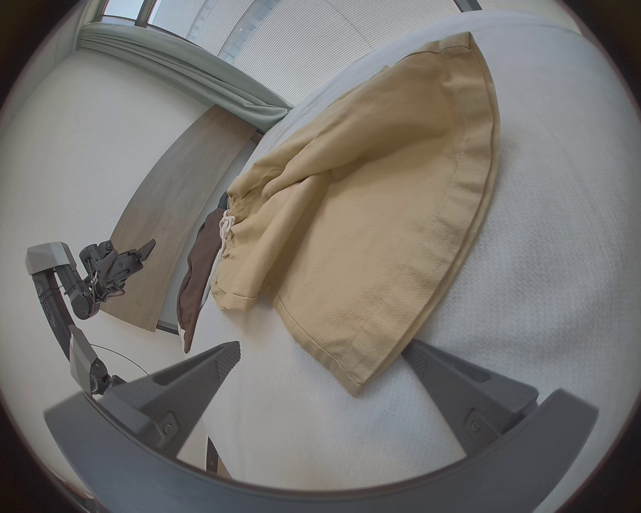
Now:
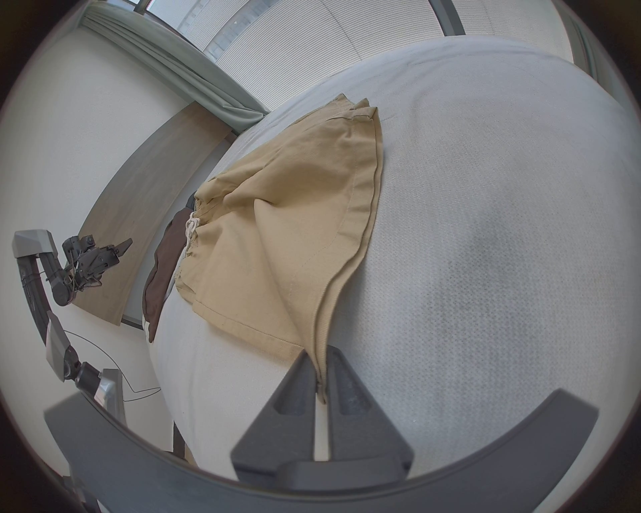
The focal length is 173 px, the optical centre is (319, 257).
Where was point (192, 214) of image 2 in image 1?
[226, 213]
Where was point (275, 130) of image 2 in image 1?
[309, 116]
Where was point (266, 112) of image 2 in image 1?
[291, 107]
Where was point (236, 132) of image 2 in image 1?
[262, 131]
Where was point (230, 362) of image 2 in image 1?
[303, 412]
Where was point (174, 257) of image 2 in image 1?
[208, 261]
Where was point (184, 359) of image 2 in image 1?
[227, 385]
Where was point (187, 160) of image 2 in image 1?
[215, 163]
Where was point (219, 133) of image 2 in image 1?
[244, 133]
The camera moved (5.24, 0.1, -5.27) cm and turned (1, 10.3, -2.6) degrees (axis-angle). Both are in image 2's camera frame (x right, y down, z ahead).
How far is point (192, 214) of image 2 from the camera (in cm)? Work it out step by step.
In image 1: (226, 213)
Lens distortion: too large to triangulate
Depth ≈ 37.7 cm
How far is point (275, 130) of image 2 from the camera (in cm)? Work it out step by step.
In image 1: (309, 116)
Lens distortion: too large to triangulate
Depth ≈ 45.2 cm
